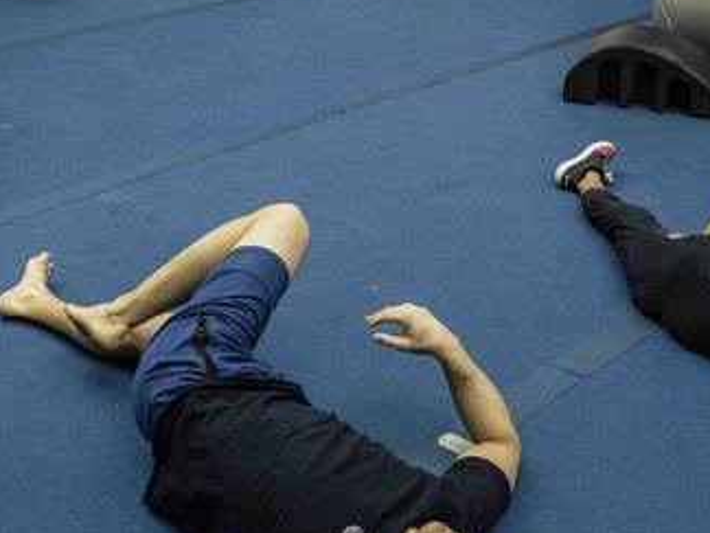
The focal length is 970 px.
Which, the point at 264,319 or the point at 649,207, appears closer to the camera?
the point at 264,319

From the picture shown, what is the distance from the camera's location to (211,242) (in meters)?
2.42

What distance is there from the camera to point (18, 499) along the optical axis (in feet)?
7.08

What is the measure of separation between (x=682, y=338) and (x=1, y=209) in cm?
228

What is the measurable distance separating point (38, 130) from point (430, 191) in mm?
1674

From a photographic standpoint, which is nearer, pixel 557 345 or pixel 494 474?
pixel 494 474

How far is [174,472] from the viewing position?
6.42 feet

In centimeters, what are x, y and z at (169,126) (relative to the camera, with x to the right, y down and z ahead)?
(-74, -56, 419)

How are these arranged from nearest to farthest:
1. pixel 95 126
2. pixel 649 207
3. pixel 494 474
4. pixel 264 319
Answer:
1. pixel 494 474
2. pixel 264 319
3. pixel 649 207
4. pixel 95 126

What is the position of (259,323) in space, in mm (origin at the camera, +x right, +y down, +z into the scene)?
(-208, 130, 2224)

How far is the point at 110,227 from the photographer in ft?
10.9

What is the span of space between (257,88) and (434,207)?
150 centimetres

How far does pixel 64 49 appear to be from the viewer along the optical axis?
5208 mm

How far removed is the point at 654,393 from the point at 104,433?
1.34 meters

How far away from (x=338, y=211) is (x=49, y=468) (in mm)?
1441

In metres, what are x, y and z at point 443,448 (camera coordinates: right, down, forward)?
(0.20, 0.42, 2.24)

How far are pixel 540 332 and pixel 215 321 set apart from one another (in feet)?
3.12

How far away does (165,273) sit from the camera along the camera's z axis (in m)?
2.45

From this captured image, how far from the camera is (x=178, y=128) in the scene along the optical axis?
13.7 feet

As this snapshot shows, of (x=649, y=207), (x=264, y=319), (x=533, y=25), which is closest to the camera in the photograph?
(x=264, y=319)

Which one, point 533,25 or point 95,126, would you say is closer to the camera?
point 95,126

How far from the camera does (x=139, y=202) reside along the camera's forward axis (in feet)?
11.5

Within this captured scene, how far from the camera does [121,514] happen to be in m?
2.10
